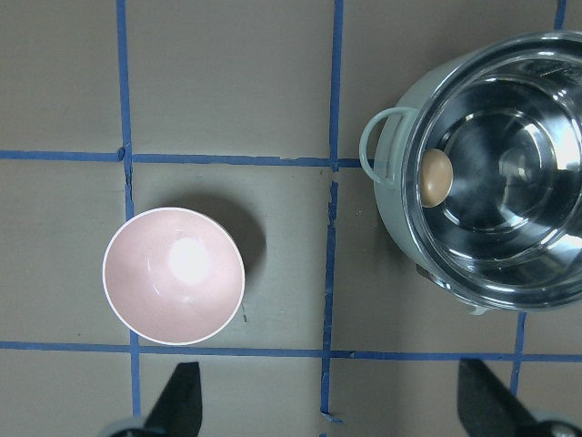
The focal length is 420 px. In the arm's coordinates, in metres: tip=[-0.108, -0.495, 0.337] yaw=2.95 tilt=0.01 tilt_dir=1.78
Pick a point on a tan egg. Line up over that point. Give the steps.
Tan egg: at (435, 181)
Where the gripper would land: (305, 233)
Error right in the picture ≈ 0.127 m
Error up in the picture ≈ 0.061 m
Picture right, in the arm's axes = (cos(yaw), sin(yaw)) = (cos(2.95), sin(2.95)) = (-0.982, 0.190)
Picture up, in the arm's axes = (-sin(yaw), cos(yaw)) = (-0.190, -0.982)
Move = error right · picture right + error up · picture up = 0.127 · (-0.982, 0.190) + 0.061 · (-0.190, -0.982) = (-0.136, -0.036) m
Target = tip + move = (-0.108, -0.495) + (-0.136, -0.036) = (-0.244, -0.531) m
Distance to move = √((-0.136)² + (-0.036)²) = 0.141 m
Lined up before moving (within 0.02 m)? 0.141 ≥ 0.02, so no
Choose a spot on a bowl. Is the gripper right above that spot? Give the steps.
Bowl: at (175, 269)
Where the gripper would land: (305, 233)
Error right in the picture ≈ -0.156 m
Error up in the picture ≈ -0.039 m
Picture right, in the arm's axes = (cos(yaw), sin(yaw)) = (cos(2.95), sin(2.95)) = (-0.982, 0.190)
Picture up, in the arm's axes = (-sin(yaw), cos(yaw)) = (-0.190, -0.982)
Move = error right · picture right + error up · picture up = -0.156 · (-0.982, 0.190) + (-0.039) · (-0.190, -0.982) = (0.161, 0.009) m
Target = tip + move = (-0.108, -0.495) + (0.161, 0.009) = (0.053, -0.486) m
Distance to move = √(0.161² + 0.009²) = 0.161 m
Lined up (within 0.02 m)? 0.161 ≥ 0.02, so no
